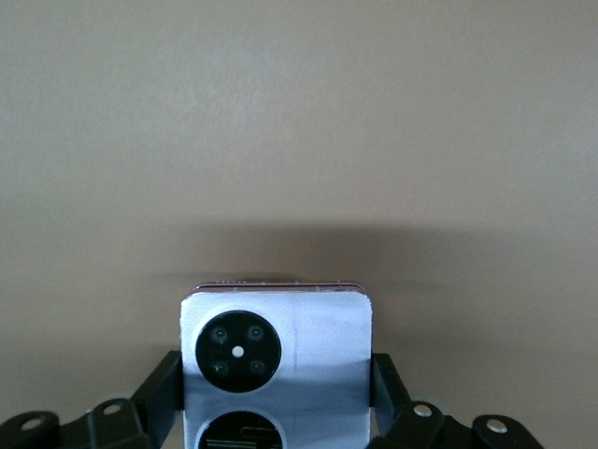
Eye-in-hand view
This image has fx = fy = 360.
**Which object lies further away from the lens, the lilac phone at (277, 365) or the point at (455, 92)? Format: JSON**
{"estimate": "point at (455, 92)"}

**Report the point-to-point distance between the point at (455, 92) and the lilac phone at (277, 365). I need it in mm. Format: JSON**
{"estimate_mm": 148}

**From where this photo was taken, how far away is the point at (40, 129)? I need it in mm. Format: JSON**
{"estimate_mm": 171}

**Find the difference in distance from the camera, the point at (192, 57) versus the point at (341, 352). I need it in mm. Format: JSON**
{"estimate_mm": 29}

